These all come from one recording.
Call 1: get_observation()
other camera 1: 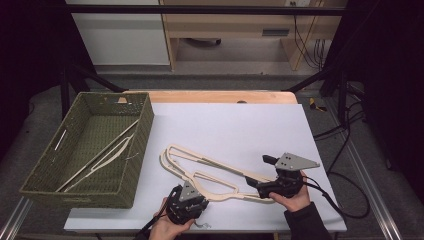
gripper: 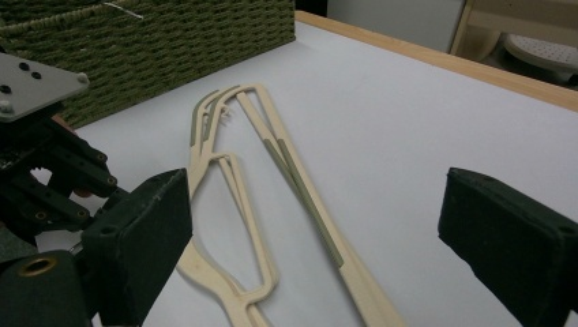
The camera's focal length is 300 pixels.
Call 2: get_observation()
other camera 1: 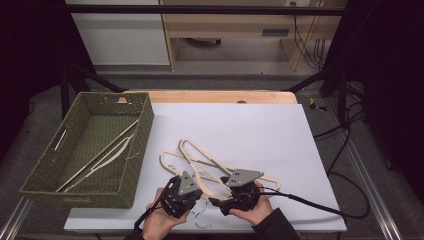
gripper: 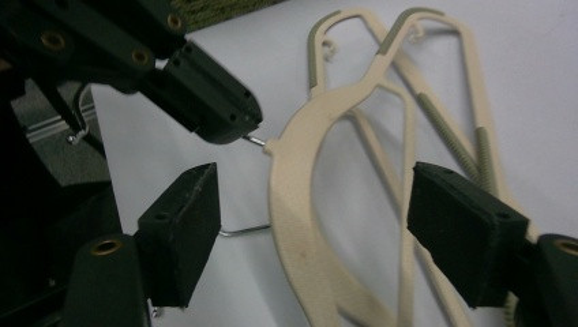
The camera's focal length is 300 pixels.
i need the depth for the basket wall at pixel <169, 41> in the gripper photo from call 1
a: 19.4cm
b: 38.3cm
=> b
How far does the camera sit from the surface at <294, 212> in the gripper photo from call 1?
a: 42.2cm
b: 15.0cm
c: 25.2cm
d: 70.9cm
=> c
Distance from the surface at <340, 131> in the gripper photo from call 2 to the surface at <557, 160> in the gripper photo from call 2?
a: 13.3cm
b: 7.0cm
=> a
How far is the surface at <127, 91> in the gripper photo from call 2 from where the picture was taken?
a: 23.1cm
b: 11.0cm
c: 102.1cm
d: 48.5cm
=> b
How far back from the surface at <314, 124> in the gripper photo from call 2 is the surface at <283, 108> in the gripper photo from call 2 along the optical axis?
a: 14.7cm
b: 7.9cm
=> b
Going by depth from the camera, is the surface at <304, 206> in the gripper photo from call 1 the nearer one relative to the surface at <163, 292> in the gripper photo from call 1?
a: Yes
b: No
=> b
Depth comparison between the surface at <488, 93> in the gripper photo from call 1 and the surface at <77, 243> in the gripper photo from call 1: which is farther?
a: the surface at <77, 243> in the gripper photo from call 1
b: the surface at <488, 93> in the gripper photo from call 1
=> b
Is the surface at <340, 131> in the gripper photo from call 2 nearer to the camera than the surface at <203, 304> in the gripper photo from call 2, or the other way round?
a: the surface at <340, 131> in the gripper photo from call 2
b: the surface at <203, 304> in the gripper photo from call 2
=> b
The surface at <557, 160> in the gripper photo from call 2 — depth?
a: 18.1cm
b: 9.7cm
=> a
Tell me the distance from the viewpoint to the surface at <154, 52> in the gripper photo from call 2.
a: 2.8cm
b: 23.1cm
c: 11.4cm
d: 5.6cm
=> c
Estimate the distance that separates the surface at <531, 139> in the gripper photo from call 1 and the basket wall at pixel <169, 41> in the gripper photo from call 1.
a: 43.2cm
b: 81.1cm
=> a
